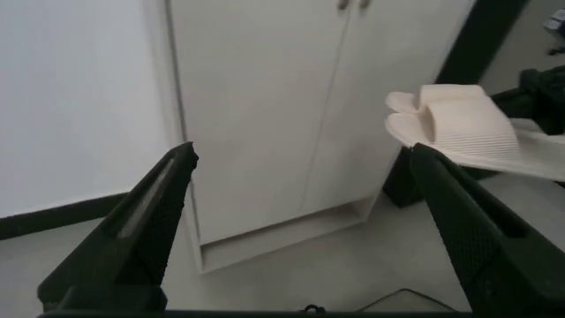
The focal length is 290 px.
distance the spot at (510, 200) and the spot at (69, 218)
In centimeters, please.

138.7 cm.

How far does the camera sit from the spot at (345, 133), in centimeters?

58.8 cm.

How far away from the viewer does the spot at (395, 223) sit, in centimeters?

88.9 cm.

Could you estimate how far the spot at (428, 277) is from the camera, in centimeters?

77.8 cm.

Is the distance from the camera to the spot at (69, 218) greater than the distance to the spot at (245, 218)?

Yep.

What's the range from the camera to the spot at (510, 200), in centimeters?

101.3 cm.

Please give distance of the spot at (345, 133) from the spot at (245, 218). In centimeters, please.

27.6 cm.

